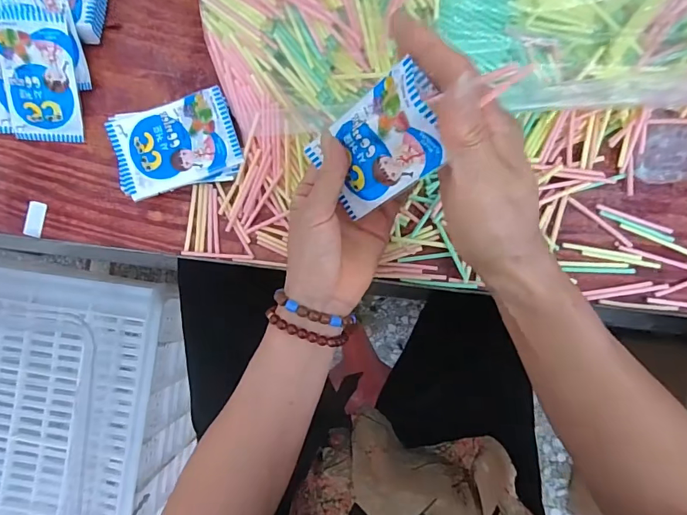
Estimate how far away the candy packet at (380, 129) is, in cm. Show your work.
Edges: (409, 57), (352, 219)
Real size ≈ 11.2 cm
Size in the image = √((409 - 352)² + (219 - 57)²) = 172 px
Focal length ≈ 440 px
Depth = focal length · real size / size in the image = 440 · 11.2 / 172 = 28.7 cm
